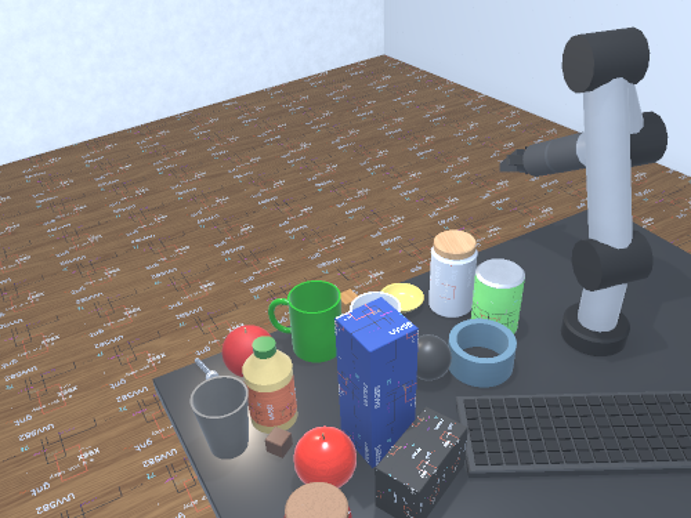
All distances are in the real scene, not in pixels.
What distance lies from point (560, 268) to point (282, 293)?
60.13 inches

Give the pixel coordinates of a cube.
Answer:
(278, 442)

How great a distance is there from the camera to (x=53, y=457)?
6.547 feet

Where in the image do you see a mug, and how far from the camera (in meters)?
(311, 326), 0.997 meters

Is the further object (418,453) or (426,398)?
(426,398)

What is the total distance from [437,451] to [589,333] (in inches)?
14.05

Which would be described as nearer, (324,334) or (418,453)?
(418,453)

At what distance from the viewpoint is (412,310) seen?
1.111 meters

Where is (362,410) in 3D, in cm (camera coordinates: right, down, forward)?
(2.1, 18.8, 83.3)

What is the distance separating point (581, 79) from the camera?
2.956 feet

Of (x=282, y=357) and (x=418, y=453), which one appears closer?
(x=418, y=453)

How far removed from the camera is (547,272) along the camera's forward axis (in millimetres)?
1203

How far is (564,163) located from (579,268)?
186 millimetres

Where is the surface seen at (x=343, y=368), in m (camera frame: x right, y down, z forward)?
(-0.003, 0.135, 0.837)

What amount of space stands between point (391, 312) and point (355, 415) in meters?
0.148

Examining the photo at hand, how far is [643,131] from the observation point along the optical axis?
0.951 meters

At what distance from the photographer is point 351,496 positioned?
84.1 cm

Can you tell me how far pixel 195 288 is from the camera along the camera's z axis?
2649mm

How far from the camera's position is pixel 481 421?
35.92 inches

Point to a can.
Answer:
(498, 292)

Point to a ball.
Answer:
[433,357]
